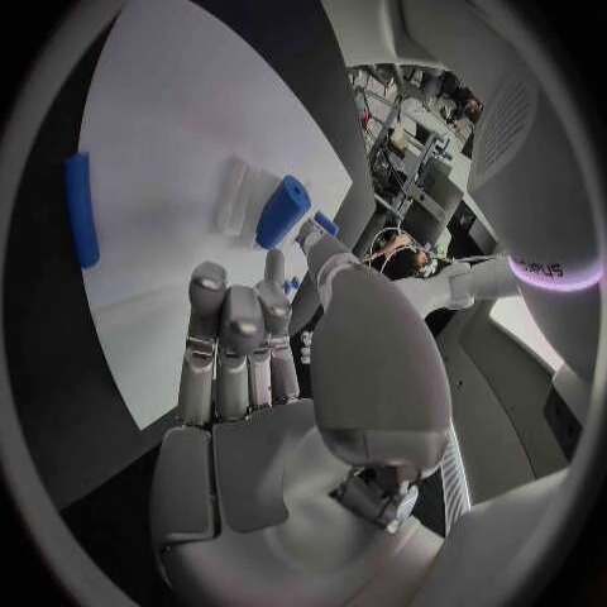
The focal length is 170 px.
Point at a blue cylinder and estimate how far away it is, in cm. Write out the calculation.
Pixel: (282, 211)
Opposite edges: (261, 245), (302, 185)
Span in pixels = sqrt((302 - 261)^2 + (245 - 185)^2) = 73 px
Physical span ≈ 6.4 cm
Distance = focal length * physical span / span in pixels = 170 * 6.4 / 73 = 14.9 cm
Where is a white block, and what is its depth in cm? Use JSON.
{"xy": [242, 196], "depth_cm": 13.3}
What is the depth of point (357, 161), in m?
0.28
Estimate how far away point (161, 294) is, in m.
0.12
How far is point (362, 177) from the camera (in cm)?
34.4
